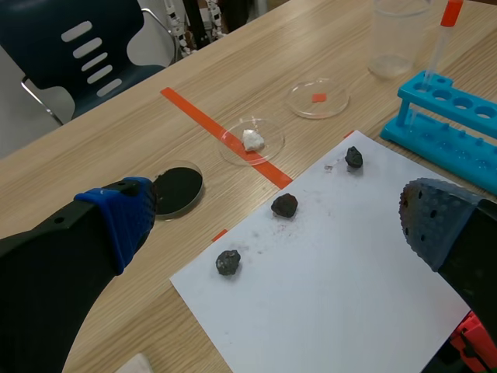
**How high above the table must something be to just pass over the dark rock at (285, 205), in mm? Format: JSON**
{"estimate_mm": 16}

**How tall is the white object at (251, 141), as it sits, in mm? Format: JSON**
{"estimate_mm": 16}

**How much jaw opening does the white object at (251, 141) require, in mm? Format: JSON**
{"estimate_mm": 28}

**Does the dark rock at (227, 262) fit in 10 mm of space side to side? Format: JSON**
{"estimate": false}

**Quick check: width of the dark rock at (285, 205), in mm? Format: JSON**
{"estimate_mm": 25}

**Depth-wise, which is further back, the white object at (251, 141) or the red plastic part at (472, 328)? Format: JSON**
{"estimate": "white object"}

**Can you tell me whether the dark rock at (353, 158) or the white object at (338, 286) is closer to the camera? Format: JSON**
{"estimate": "white object"}

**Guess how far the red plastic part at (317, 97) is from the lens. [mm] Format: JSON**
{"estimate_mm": 460}

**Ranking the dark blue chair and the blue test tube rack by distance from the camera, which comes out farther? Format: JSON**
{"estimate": "dark blue chair"}

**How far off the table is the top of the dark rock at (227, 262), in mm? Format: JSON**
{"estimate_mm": 17}

